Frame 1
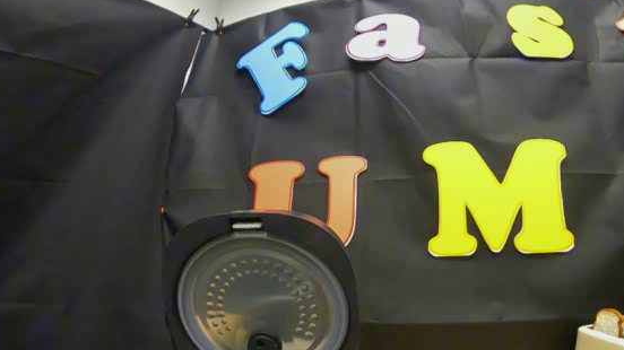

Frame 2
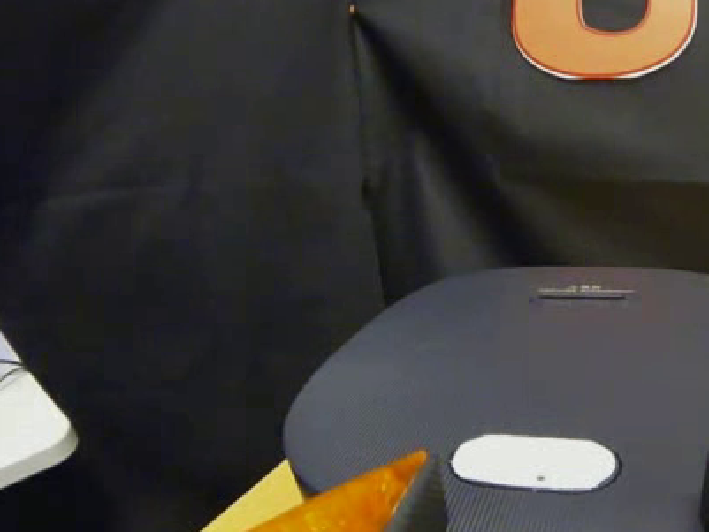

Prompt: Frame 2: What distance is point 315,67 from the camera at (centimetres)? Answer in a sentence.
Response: In camera coordinates, point 315,67 has a depth of 86.6 cm.

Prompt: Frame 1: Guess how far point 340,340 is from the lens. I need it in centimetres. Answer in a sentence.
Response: From where the picture was taken, point 340,340 is about 33.3 cm away.

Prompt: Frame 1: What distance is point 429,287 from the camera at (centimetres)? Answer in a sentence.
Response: The camera sees point 429,287 at a depth of 73.6 cm.

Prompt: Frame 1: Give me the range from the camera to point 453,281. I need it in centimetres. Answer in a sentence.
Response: The camera sees point 453,281 at a depth of 72.0 cm.

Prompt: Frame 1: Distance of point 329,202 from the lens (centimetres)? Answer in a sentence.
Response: The estimated depth of point 329,202 from the camera is 89.0 cm.

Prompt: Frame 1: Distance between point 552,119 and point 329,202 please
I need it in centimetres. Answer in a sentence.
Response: Point 552,119 and point 329,202 are 60.9 cm apart.

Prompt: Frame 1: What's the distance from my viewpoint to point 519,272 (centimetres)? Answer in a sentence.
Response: From the lens, point 519,272 is about 66.9 cm away.

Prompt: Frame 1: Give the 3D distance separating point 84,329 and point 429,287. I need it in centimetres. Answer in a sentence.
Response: The actual distance between point 84,329 and point 429,287 is close to 85.1 cm.

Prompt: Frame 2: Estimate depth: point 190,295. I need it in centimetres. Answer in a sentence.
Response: Measured from the camera, point 190,295 is 81.9 cm away.

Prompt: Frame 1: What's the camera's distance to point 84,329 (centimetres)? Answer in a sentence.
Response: The image puts point 84,329 at a depth of 67.3 cm.

